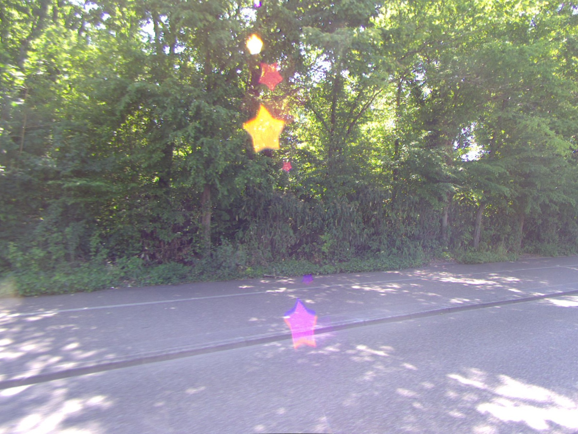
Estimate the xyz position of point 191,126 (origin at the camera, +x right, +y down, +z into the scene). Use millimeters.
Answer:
(-2166, -1944, 7985)

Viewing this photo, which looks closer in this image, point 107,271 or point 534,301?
point 534,301

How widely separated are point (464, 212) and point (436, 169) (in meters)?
3.60

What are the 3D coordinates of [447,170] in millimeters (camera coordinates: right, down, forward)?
(5690, -1590, 12635)

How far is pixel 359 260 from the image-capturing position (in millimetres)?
10809

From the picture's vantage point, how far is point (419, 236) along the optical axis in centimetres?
1357

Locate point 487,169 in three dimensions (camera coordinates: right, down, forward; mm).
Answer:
(7674, -1750, 13549)

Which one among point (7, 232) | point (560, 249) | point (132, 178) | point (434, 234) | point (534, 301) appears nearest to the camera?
point (534, 301)

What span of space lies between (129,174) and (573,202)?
1764 cm

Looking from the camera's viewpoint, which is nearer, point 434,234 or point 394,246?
point 394,246

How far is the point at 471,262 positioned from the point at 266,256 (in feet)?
24.1

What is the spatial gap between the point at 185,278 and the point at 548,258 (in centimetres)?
1426

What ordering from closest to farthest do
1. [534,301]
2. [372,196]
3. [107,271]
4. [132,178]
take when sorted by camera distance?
[534,301] < [107,271] < [132,178] < [372,196]

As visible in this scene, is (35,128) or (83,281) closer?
(83,281)

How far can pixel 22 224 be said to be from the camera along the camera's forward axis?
857 centimetres

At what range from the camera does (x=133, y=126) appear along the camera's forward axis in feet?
32.6

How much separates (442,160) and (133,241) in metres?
11.8

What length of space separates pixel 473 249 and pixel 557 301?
23.9 feet

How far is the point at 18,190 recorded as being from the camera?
8458 mm

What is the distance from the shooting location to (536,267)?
1145 centimetres

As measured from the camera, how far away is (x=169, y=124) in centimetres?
829

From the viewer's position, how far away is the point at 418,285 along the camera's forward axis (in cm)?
813

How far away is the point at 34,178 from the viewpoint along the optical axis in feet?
28.0
